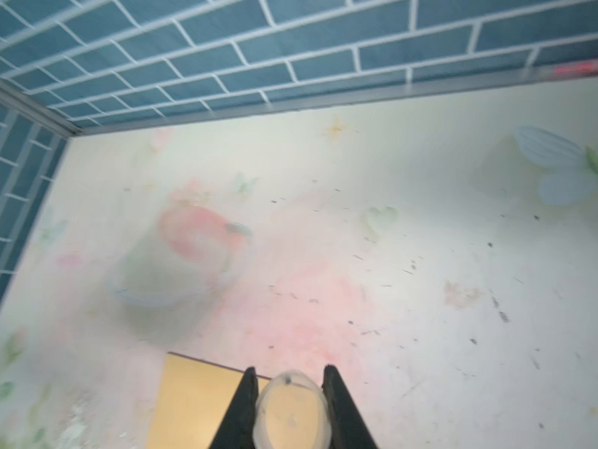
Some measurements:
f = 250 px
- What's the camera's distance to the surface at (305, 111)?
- 37 cm
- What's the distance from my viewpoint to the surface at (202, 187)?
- 40 cm
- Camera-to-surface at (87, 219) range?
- 47 cm
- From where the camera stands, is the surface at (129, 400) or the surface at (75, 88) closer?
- the surface at (129, 400)
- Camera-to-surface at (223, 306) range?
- 32 cm
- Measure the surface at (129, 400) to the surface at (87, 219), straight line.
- 33 cm
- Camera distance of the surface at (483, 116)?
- 29 cm
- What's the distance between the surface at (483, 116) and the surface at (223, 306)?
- 37 cm
